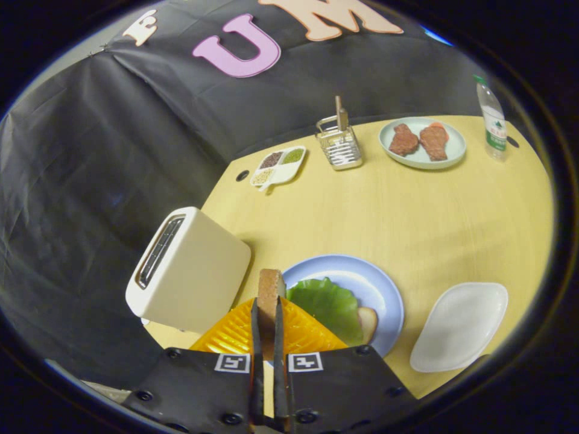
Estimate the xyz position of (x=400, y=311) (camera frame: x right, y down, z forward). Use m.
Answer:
(0.133, 0.123, 0.180)

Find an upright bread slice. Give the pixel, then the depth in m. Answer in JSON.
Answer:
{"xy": [269, 295], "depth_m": 0.128}

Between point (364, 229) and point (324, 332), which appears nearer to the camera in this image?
point (324, 332)

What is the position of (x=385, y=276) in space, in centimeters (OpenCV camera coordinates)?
(12.2, 8.4, 21.7)

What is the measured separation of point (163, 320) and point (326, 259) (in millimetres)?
261

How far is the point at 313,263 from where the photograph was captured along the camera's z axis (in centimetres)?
28.0

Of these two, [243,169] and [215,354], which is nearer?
[215,354]

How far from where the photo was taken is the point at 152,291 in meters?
0.194

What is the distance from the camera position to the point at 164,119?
0.621 meters

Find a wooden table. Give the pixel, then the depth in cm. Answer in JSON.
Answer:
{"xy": [391, 223], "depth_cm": 28.5}

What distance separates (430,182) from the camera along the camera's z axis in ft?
0.936

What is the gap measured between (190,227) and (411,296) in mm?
321

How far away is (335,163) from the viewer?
407 millimetres

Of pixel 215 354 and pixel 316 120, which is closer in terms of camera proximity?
pixel 215 354

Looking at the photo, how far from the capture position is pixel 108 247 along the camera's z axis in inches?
18.54

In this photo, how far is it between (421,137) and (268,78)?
0.504 metres

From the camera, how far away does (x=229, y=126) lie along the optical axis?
0.707m

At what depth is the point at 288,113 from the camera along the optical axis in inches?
24.60

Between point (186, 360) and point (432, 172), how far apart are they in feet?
1.404
